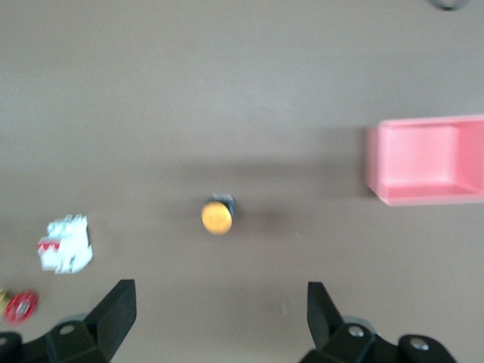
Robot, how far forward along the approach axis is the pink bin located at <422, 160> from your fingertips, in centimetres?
29.1 cm forward.
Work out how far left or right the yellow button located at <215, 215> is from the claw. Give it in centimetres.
2.5 cm left or so.
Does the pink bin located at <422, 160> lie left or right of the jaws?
Hmm, right.
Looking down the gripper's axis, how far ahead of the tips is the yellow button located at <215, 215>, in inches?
Roughly 9.1 in.
